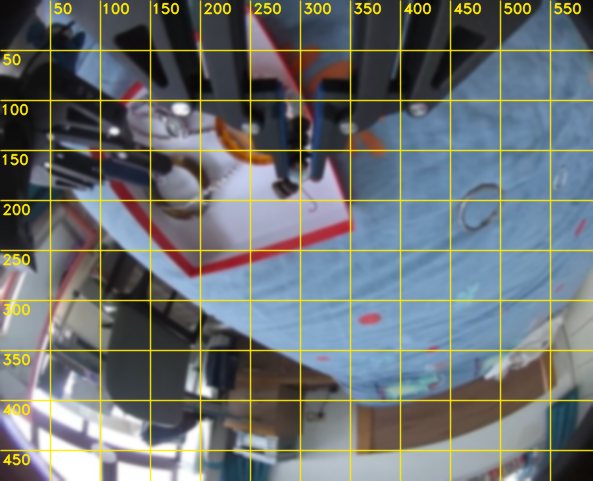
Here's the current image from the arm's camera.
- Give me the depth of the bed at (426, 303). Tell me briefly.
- Roughly 0.36 m from the viewpoint.
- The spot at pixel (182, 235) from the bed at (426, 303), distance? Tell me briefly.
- approx 0.41 m
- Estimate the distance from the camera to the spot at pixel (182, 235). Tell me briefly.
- I'd estimate 0.26 m.
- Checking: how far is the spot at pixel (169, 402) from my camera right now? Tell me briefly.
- It's about 0.61 m away.
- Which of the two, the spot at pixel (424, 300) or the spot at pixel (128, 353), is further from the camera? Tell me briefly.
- It would be the spot at pixel (128, 353).
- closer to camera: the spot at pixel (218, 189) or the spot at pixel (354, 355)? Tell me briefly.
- the spot at pixel (218, 189)
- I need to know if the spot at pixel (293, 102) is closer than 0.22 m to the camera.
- Yes
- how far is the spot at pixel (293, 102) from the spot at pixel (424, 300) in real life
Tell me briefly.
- ~0.38 m
